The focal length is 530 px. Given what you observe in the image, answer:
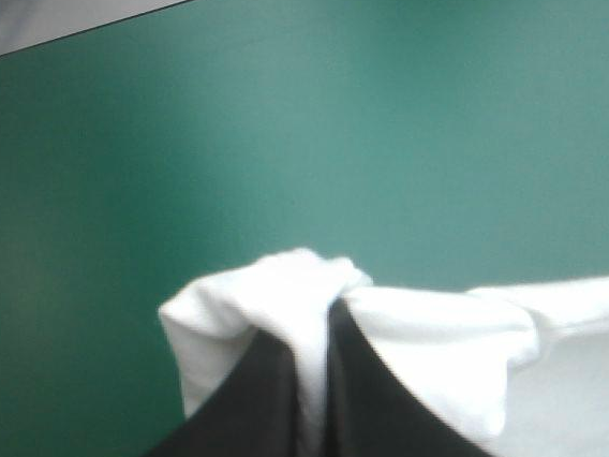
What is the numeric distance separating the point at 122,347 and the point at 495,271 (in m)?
0.209

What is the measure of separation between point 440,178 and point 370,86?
7.9 cm

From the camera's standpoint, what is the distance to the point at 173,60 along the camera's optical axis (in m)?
0.364

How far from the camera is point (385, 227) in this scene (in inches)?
12.23

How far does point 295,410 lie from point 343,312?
0.026 meters

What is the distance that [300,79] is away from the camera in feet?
1.152

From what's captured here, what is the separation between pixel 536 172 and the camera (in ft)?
1.038

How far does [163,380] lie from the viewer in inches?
11.35

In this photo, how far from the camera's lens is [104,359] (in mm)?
295

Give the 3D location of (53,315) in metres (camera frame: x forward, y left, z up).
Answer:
(0.306, 0.142, -0.049)

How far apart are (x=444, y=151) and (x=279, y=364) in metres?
0.262

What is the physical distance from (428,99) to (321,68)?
0.075m

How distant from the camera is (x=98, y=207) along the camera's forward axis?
328 millimetres

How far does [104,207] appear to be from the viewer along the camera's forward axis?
328 mm

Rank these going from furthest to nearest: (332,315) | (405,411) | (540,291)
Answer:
(540,291) > (332,315) > (405,411)

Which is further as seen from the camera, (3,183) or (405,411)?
(3,183)

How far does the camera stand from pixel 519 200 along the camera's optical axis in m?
0.311

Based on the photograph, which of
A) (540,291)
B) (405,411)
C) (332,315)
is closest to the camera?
(405,411)

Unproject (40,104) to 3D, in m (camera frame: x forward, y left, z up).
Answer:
(0.359, 0.179, 0.084)

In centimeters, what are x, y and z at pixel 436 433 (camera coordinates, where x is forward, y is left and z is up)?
(7.0, -1.7, -2.6)

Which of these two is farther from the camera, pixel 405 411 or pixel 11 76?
pixel 11 76

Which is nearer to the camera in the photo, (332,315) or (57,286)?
(332,315)
